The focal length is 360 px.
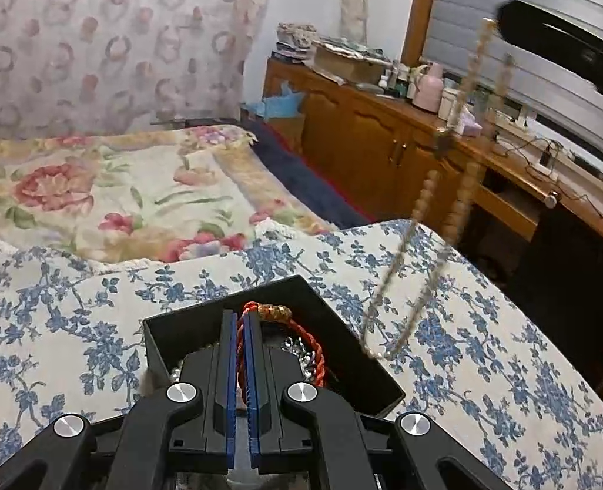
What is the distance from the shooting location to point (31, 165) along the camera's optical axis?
36.02 inches

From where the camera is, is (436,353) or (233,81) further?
(233,81)

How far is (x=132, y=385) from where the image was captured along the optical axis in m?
0.228

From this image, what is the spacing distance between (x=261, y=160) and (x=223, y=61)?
104.8 cm

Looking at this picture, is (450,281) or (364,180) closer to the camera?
(450,281)

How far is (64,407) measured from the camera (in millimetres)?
194

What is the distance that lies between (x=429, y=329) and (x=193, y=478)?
26.5 cm

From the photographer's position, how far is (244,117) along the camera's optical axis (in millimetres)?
1986

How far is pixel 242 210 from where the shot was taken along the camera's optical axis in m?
0.976

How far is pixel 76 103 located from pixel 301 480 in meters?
2.023

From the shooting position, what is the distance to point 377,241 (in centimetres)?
46.2

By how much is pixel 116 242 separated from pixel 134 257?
2.90 inches

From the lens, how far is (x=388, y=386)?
226mm

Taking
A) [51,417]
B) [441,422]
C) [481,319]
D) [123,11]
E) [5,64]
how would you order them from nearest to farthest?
[51,417] → [441,422] → [481,319] → [5,64] → [123,11]

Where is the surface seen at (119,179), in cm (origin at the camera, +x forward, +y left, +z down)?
(97.5, 54.3, -19.7)

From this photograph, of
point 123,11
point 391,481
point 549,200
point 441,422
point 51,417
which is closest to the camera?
point 391,481

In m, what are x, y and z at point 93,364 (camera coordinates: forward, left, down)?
(0.230, 0.153, 0.093)

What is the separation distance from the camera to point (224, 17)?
5.725ft

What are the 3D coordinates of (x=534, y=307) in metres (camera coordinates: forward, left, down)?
(0.759, -0.589, 0.157)

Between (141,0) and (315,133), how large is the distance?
1.209 metres

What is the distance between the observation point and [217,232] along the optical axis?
0.865 m

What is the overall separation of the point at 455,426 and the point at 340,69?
177.9 cm

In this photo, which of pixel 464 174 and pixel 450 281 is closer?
pixel 450 281
